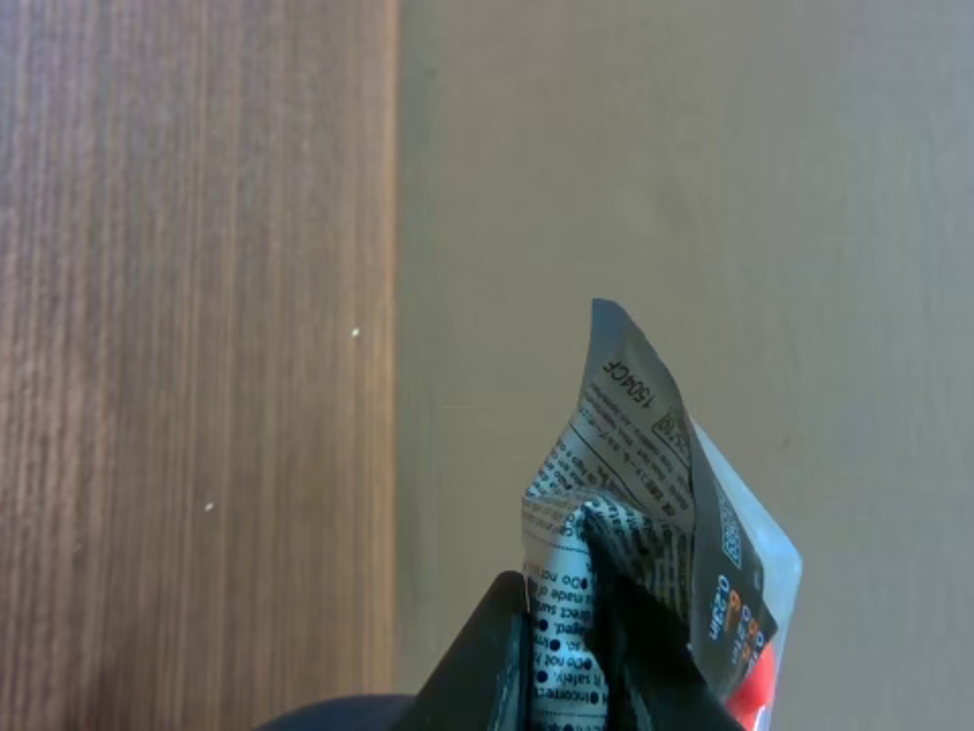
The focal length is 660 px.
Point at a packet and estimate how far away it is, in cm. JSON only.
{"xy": [638, 490], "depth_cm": 9.5}
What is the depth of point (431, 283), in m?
0.314
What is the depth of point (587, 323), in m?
0.293
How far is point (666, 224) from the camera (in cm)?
29.2
